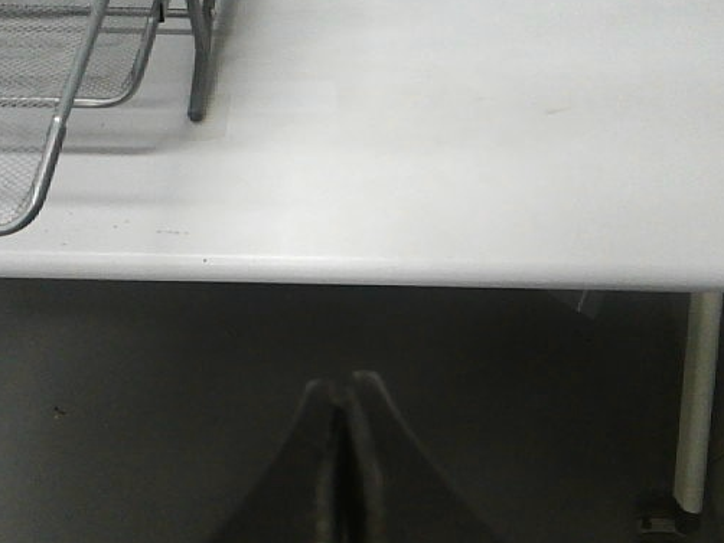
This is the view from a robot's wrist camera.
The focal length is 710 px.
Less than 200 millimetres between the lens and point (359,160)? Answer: no
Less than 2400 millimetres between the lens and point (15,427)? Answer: yes
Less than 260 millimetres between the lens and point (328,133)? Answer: no
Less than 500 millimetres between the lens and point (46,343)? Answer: no
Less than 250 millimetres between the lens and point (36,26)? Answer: no
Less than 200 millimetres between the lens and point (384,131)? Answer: no
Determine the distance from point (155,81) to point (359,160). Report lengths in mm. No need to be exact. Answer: 165 millimetres
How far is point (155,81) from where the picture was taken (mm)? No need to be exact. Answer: 503 millimetres
